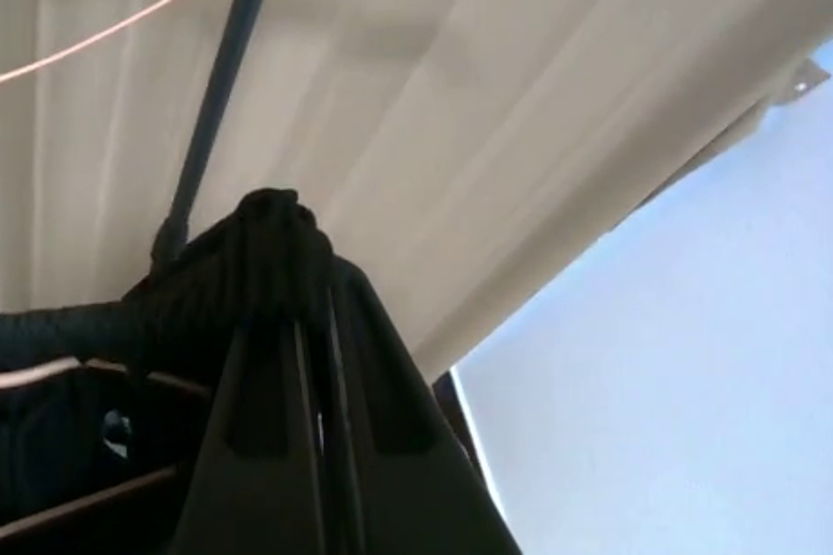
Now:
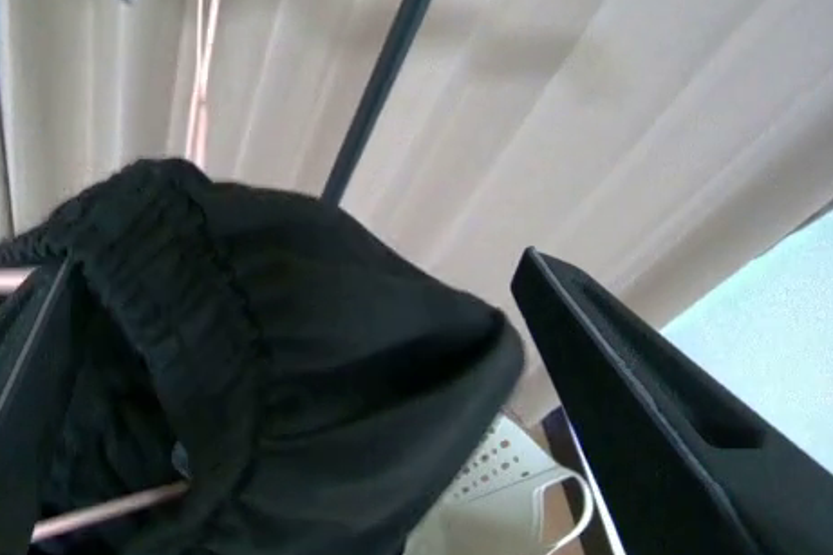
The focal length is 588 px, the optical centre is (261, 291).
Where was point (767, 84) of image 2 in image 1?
[610, 72]
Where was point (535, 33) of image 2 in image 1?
[399, 18]
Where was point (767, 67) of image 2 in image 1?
[610, 57]
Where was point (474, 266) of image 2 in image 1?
[360, 244]
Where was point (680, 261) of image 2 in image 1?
[544, 236]
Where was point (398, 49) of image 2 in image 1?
[236, 43]
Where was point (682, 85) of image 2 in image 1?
[538, 72]
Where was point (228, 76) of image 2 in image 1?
[93, 56]
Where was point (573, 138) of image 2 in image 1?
[443, 121]
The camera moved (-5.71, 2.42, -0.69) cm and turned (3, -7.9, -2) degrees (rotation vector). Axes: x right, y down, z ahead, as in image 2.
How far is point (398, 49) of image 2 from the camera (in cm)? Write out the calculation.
In image 1: (236, 43)
Lens distortion: small
Corrected for the turn = (236, 43) rotated by (-3, 7.9, 2) degrees = (325, 78)
Parallax in x = 325 − 398 = -73 px
Pixels from centre = 325 − 261 = 64 px
Depth = (focal length × move right − pixels from centre × move ahead) ÷ parallax = (588 × (-5.71) − 64 × (-0.69)) ÷ (-73) = (-3357.48 − (-44.16)) ÷ (-73) = -3313.32 ÷ (-73) = 45.4 cm
